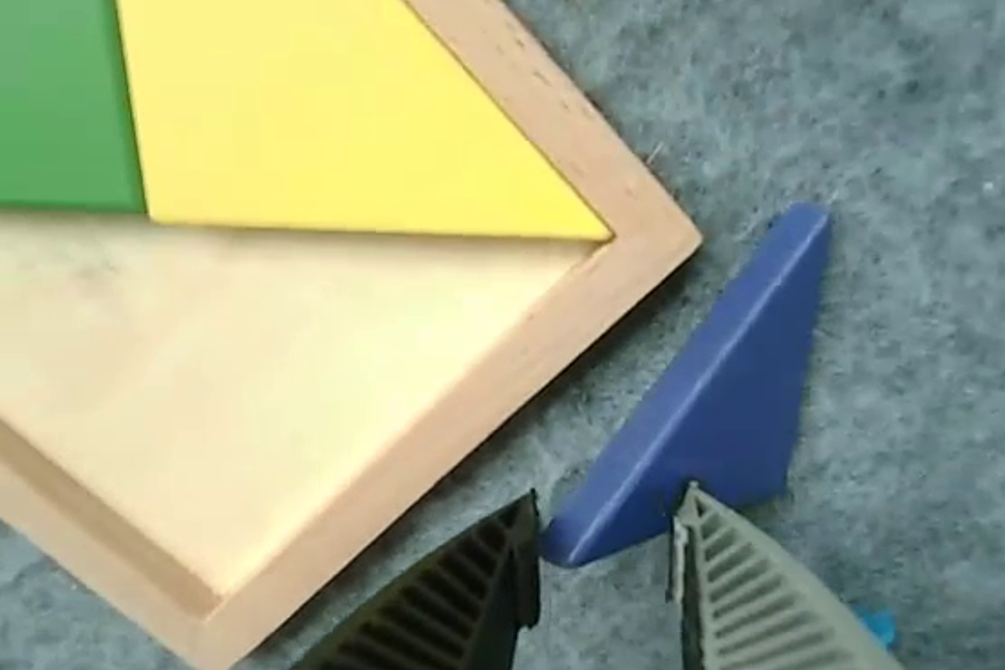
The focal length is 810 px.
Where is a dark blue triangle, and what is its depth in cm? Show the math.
Pixel: (716, 423)
Edge pixels: (667, 371), (789, 463)
Size in pixels = √((789 − 667)² + (463 − 371)²) = 153 px
True size ≈ 2.5 cm
Distance = focal length × true size ÷ size in pixels = 810 × 2.5 ÷ 153 = 13.2 cm
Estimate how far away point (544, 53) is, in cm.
11.0
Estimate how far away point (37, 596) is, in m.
0.154
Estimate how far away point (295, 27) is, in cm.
10.6
